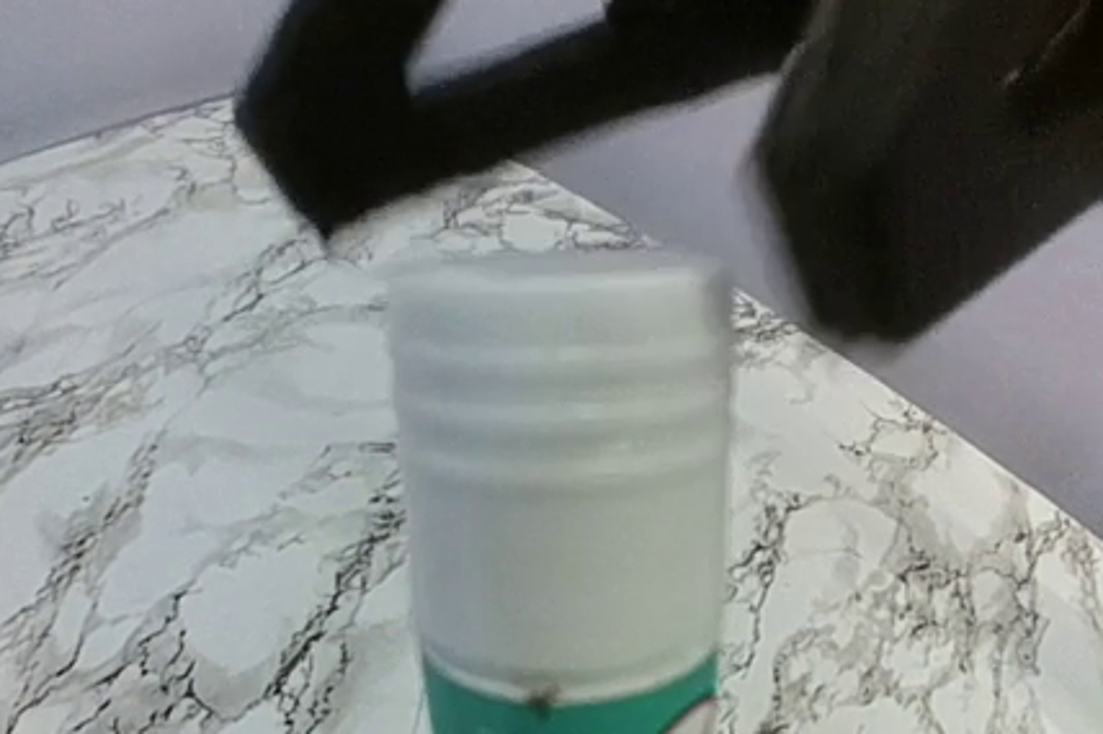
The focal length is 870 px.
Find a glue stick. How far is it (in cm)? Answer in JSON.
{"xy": [560, 382], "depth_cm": 4.0}
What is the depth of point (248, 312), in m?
0.405
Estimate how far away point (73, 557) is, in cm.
28.3
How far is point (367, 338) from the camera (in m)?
0.417
